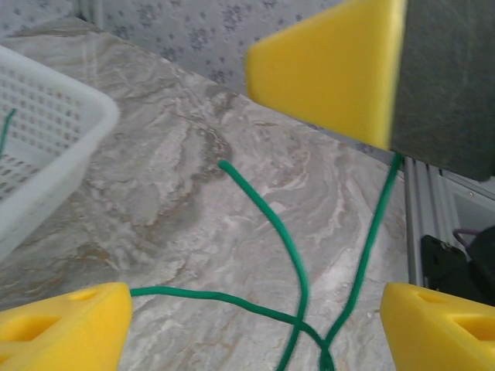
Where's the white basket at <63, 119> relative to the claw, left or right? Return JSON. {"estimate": "left"}
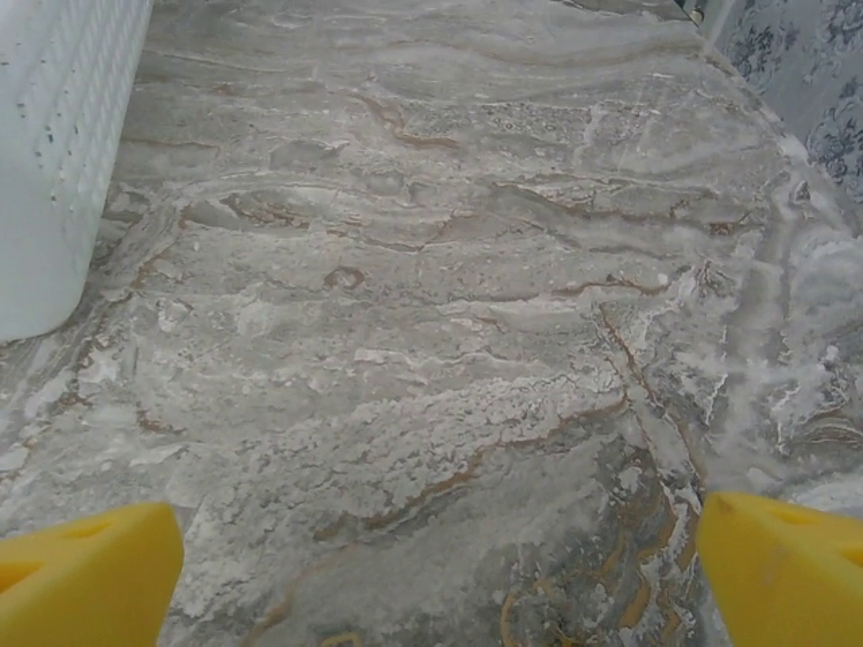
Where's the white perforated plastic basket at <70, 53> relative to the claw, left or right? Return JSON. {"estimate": "left"}
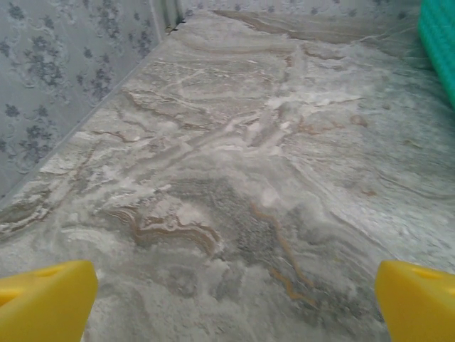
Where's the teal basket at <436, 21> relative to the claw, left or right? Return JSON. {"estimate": "right"}
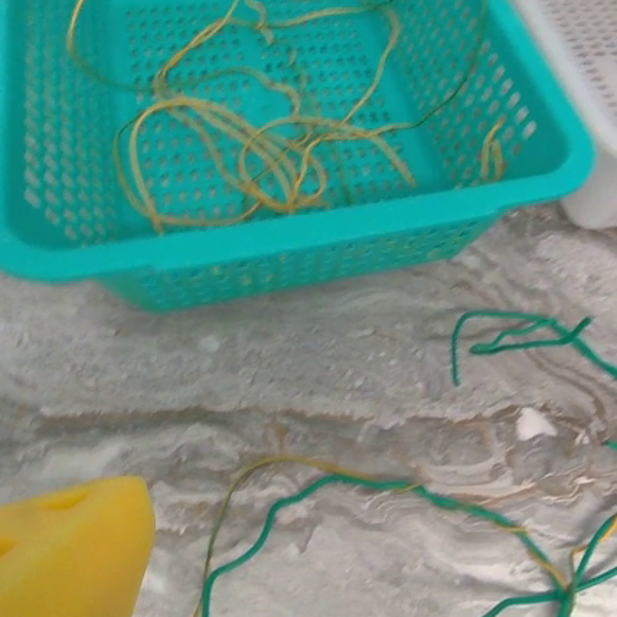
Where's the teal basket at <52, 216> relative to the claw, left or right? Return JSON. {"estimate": "left"}
